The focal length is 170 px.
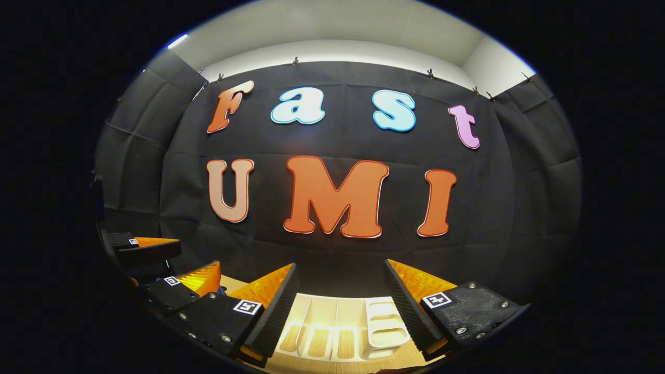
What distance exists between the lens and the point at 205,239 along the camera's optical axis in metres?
0.599

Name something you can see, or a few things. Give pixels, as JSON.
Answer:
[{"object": "bookshelf", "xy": [343, 332]}]

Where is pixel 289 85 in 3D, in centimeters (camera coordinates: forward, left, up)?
(61.6, 20.3, 55.6)

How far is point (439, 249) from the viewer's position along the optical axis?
0.565m

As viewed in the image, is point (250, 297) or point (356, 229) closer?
point (250, 297)

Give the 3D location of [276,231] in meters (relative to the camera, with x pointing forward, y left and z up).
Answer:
(0.606, 0.219, -0.179)

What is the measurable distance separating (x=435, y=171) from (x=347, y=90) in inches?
20.53

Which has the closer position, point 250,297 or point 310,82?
point 250,297

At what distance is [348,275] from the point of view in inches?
23.98

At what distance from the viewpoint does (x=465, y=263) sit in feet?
1.815

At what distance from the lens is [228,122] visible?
605 mm

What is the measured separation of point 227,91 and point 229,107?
0.150m

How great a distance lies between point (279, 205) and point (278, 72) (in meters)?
0.738

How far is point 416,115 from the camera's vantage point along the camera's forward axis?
0.584 metres

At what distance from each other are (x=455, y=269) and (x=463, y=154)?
61.2 cm

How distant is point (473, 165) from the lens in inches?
22.03

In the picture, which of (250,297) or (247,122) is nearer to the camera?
(250,297)

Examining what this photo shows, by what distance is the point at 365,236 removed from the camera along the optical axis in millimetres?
575
